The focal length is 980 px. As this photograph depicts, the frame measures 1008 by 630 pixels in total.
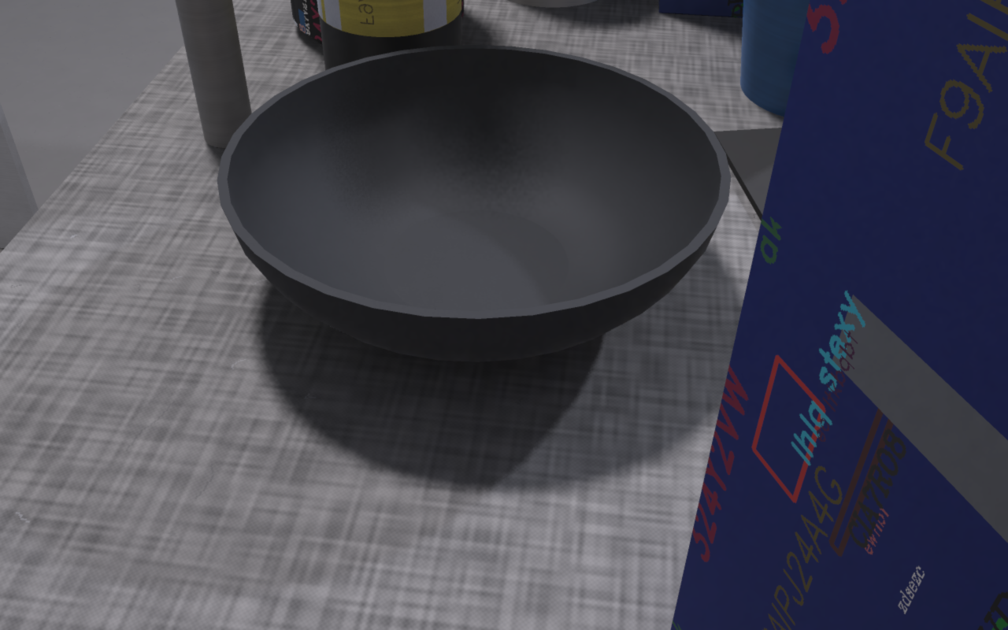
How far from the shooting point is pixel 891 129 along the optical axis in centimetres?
11.7

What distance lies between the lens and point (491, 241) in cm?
34.6

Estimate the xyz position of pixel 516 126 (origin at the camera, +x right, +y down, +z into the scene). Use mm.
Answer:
(5, -72, 374)

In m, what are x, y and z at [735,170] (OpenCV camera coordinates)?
(0.092, -0.057, 0.388)

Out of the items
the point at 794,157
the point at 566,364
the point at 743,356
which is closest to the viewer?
the point at 794,157

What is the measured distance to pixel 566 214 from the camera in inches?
14.08

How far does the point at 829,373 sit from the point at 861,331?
0.011m

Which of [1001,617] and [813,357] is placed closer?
[1001,617]

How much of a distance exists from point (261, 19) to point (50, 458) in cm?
29.3

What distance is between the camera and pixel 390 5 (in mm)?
381

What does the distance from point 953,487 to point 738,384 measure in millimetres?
48

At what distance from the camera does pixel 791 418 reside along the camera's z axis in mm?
152

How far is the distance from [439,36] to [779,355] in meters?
0.283

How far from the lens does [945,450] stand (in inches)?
4.77

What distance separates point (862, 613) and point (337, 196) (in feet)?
0.815

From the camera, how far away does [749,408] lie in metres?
0.164

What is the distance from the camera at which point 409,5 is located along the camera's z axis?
1.256 feet

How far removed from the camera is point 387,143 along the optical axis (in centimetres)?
36.7

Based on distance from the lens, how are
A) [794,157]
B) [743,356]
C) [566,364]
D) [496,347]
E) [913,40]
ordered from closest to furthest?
[913,40], [794,157], [743,356], [496,347], [566,364]

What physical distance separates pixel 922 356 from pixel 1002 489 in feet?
0.059

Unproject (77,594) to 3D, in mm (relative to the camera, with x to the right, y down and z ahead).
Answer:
(-104, 68, 239)

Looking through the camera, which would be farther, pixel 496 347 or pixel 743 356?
pixel 496 347
